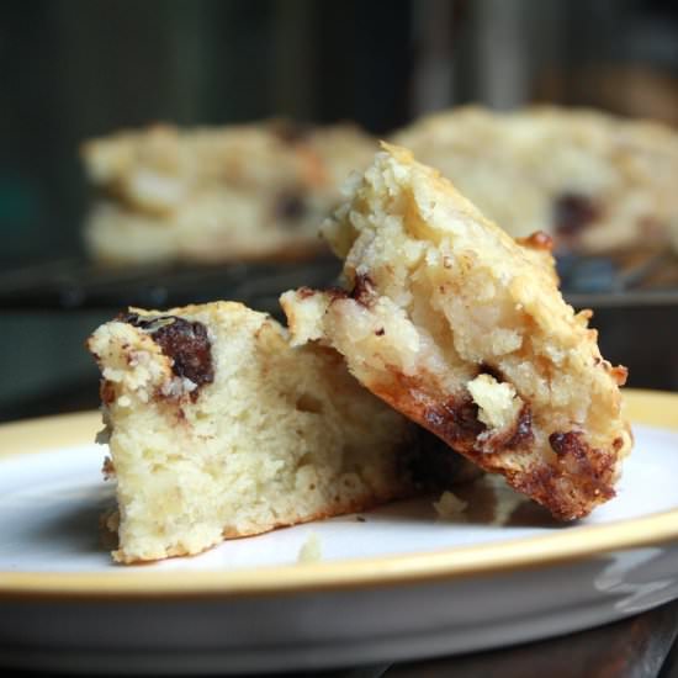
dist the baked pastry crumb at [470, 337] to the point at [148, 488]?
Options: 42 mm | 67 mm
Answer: 67 mm
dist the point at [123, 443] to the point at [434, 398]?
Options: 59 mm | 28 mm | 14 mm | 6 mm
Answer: 59 mm
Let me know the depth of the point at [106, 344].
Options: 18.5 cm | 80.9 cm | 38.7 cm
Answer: 38.7 cm
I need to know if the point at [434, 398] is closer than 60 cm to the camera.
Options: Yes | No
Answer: Yes
